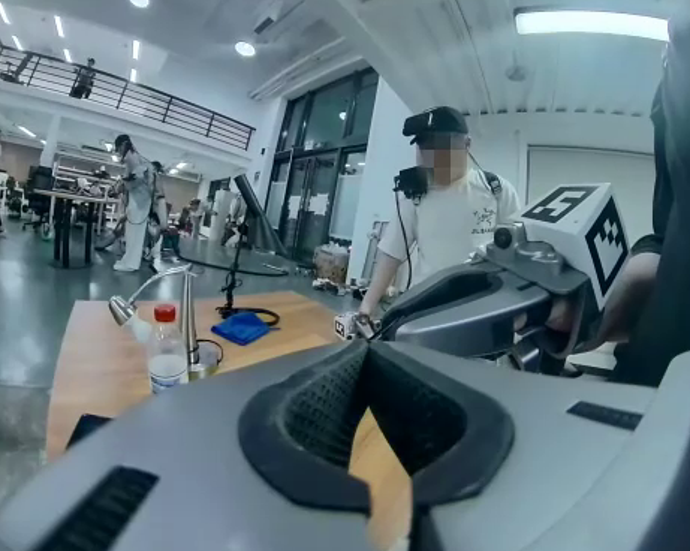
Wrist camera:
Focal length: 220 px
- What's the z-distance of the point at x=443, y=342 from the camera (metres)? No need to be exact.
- About 0.13 m.
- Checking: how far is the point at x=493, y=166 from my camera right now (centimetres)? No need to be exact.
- Approximately 216 cm.
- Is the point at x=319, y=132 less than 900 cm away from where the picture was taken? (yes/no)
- Yes
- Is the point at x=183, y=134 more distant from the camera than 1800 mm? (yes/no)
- Yes
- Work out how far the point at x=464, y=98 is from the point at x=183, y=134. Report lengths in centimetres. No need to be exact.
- Straight line: 557 cm.
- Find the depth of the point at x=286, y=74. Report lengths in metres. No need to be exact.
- Depth: 3.71 m.
